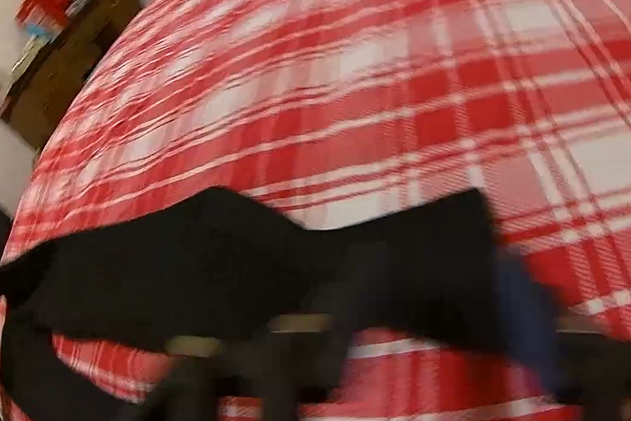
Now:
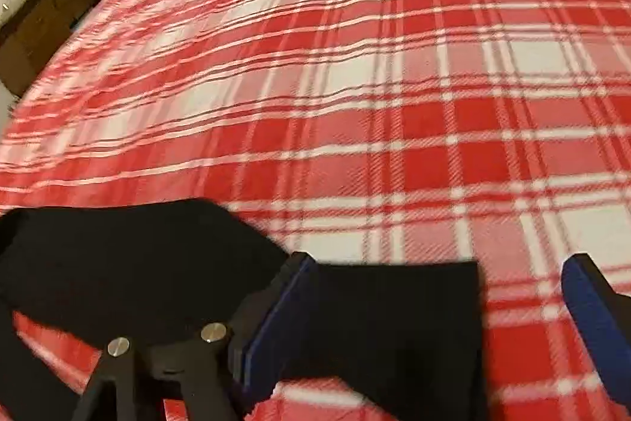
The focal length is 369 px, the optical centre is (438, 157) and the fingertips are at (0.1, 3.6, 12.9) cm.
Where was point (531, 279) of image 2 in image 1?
[546, 208]
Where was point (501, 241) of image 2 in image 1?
[514, 178]
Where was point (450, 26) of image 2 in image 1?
[445, 5]
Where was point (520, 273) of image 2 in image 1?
[534, 204]
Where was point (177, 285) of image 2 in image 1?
[209, 272]
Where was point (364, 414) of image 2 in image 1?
[391, 362]
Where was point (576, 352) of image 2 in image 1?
[601, 270]
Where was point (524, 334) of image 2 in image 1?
[544, 259]
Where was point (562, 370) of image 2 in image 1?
[588, 289]
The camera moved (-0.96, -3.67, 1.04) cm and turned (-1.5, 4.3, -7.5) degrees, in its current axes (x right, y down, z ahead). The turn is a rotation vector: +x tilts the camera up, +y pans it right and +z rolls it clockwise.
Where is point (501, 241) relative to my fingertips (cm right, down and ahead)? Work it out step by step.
In image 1: (514, 178)
Lens distortion: small
With the camera's turn undone = (514, 178) rotated by (1.5, -4.3, 7.5) degrees = (483, 176)
Shift in y = 176 − 241 = -65 px
Pixels from centre = 176 − 157 = 19 px
Depth = (focal length × move down − pixels from centre × move ahead) / shift = (369 × (-3.67) − 19 × 1.04) / (-65) = (-1354.23 − 19.76) / (-65) = -1373.99 / (-65) = 21.1 cm
Right of the camera ≈ 3.8 cm
Down from the camera ≈ 5.0 cm
From the fingertips = (right, down, depth) − fingertips = (3.8, 5.0, 21.1) − (0.1, 3.6, 12.9) = (3.7, 1.4, 8.2) cm
Is that point where the fingertips would close? no
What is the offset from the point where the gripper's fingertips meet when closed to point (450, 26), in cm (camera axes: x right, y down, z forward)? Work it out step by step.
In image 1: (445, 5)
Lens distortion: too large to triangulate
Depth by eye ≈ 33.5 cm
Right of the camera ≈ 1.2 cm
Down from the camera ≈ -12.5 cm
From the fingertips = (right, down, depth) − fingertips = (1.2, -12.5, 33.5) − (0.1, 3.6, 12.9) = (1.1, -16.1, 20.6) cm
Is that point where the fingertips would close? no
